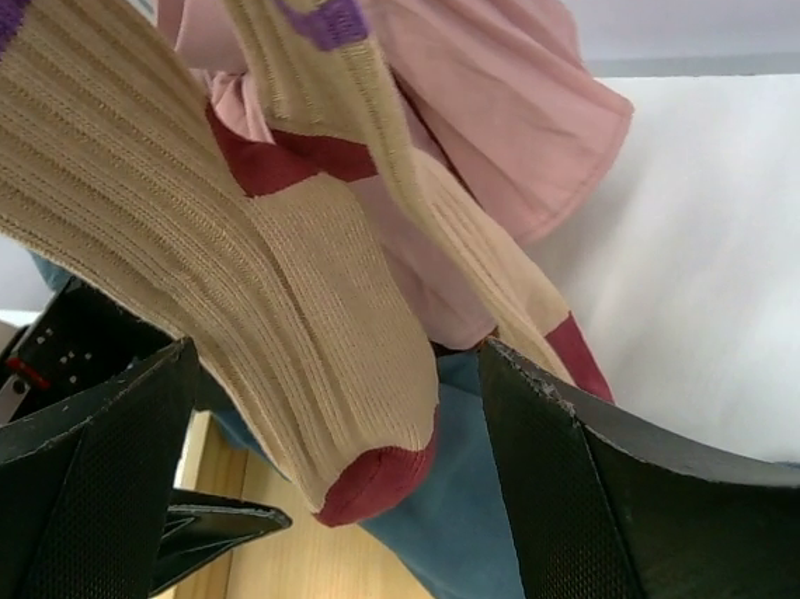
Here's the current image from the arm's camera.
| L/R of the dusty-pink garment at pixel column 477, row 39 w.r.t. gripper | Right |
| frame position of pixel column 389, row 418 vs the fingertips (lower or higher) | Lower |
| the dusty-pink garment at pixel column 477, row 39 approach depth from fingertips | 14.5 centimetres |
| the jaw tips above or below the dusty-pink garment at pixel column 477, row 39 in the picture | Below |
